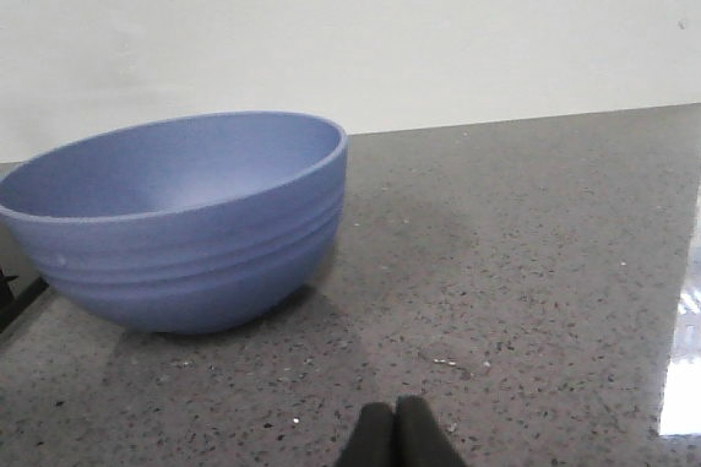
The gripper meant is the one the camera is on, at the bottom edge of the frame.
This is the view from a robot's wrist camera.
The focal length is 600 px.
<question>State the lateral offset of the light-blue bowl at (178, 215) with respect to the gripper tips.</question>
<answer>7.3 cm to the left to line up with the light-blue bowl at (178, 215).</answer>
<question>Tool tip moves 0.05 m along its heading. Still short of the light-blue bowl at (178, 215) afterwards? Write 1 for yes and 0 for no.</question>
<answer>1</answer>
